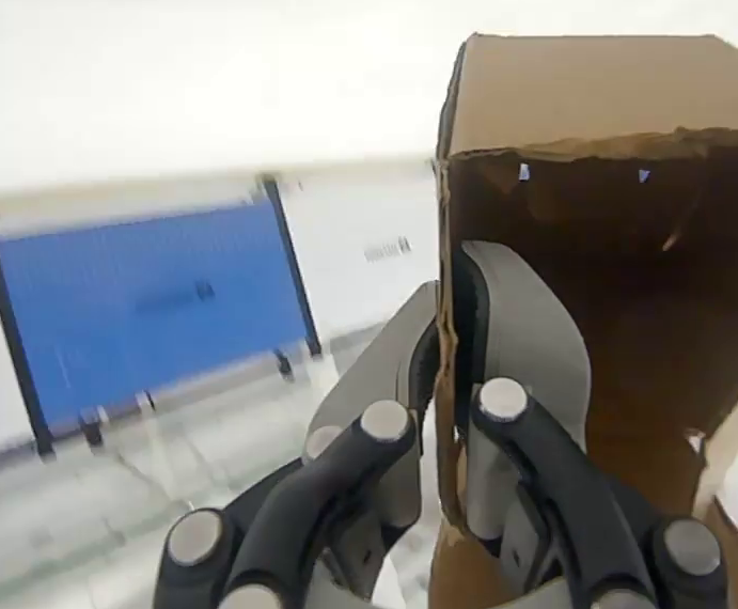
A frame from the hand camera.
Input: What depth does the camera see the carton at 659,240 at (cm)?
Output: 16.4 centimetres, roughly.
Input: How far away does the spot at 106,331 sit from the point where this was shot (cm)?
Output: About 301.3 centimetres from the camera.
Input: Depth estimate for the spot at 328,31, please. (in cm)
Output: About 27.6 centimetres.
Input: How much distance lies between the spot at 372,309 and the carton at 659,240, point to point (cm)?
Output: ~389.0 centimetres
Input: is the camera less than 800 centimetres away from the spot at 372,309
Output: yes
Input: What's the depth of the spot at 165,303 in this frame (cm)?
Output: I'd say 322.6 centimetres.
